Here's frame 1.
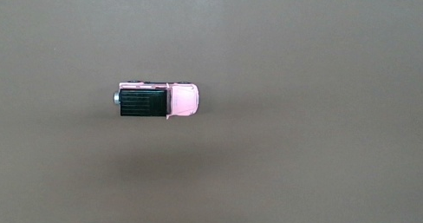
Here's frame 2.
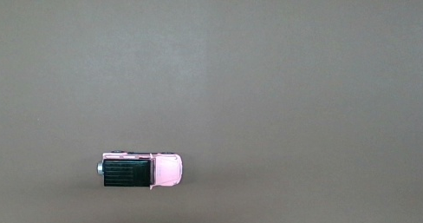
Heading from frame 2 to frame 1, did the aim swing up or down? Down.
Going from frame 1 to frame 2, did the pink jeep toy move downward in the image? Yes.
